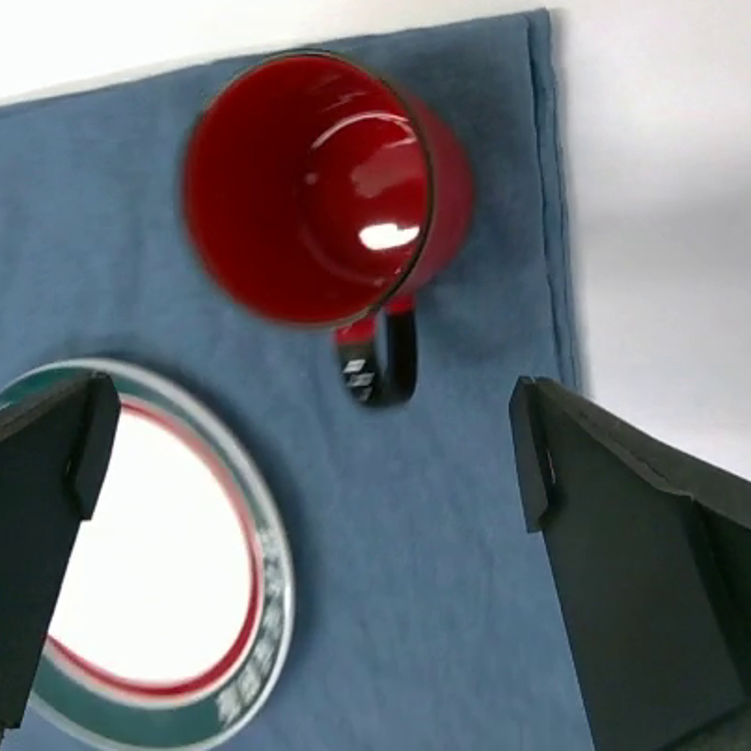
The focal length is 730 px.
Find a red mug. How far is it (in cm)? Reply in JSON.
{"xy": [328, 196], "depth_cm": 30.8}
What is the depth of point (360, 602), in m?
0.33
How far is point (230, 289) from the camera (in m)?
0.24
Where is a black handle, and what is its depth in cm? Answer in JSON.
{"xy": [373, 386], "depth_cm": 24.6}
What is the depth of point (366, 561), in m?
0.33
